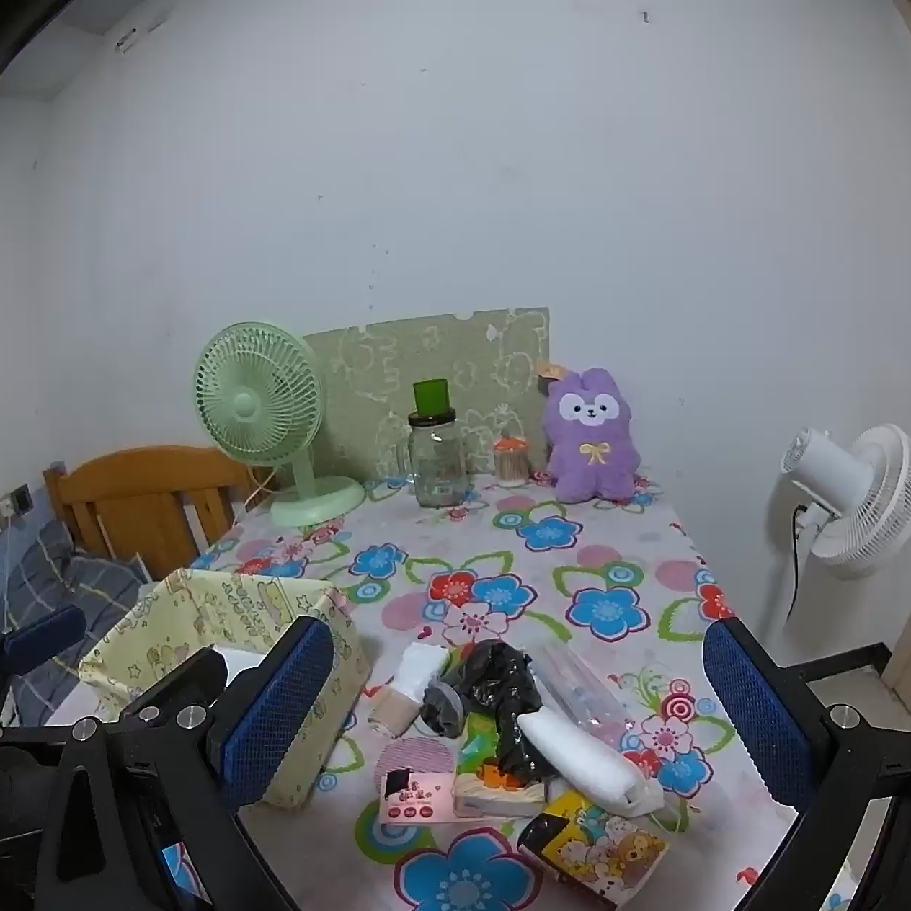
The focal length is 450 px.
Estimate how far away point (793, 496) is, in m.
0.81
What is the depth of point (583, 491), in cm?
64.7
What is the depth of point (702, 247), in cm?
63.5
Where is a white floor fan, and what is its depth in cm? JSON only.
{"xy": [868, 492], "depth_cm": 57.1}
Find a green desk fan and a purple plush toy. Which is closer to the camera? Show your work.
Green desk fan: at (259, 401), depth ≈ 52.4 cm
Purple plush toy: at (595, 457), depth ≈ 63.8 cm
Comparison: 52.4 < 63.8
Closer to the camera: green desk fan
